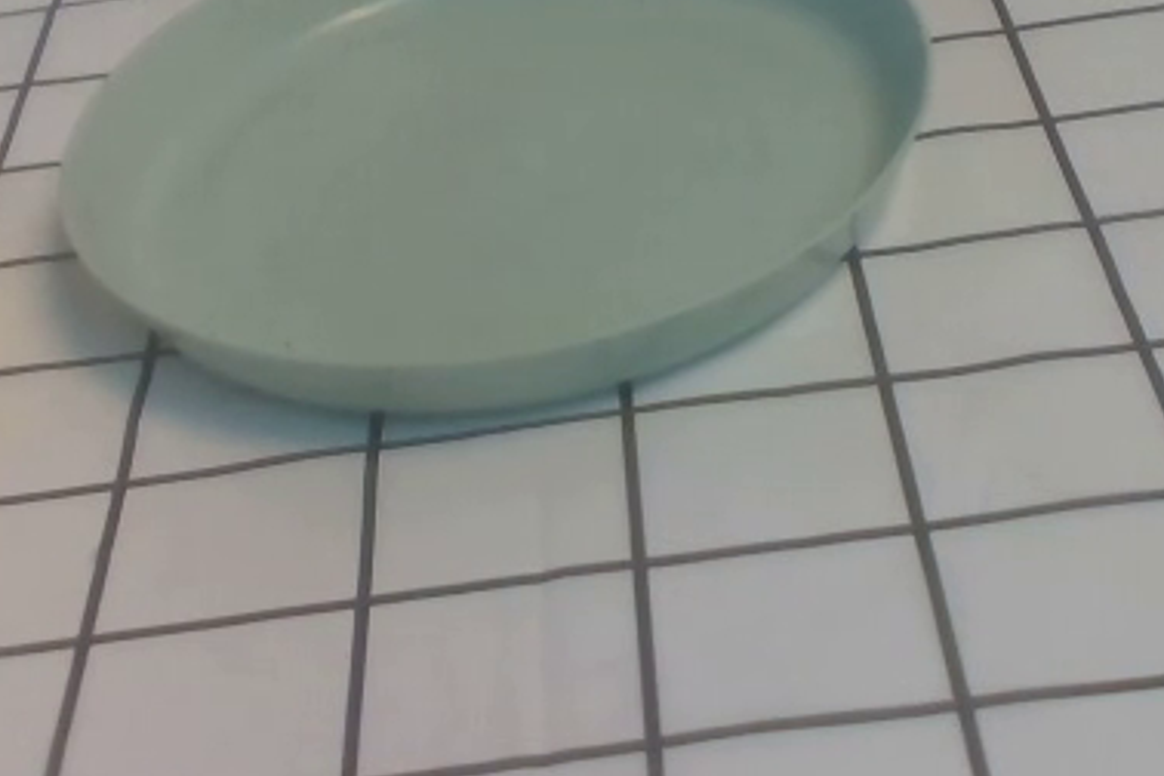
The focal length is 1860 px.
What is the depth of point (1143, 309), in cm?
36.0
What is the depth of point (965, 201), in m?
0.392
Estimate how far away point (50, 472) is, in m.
0.361
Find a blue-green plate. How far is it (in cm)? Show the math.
Location: (503, 152)
Edge pixels: (67, 220), (925, 88)
Size in the image = sqrt((925 - 67)**2 + (220 - 88)**2) = 868 px
Actual size ~ 18.3 cm
Depth = focal length * actual size / size in the image = 1860 * 18.3 / 868 = 39.2 cm
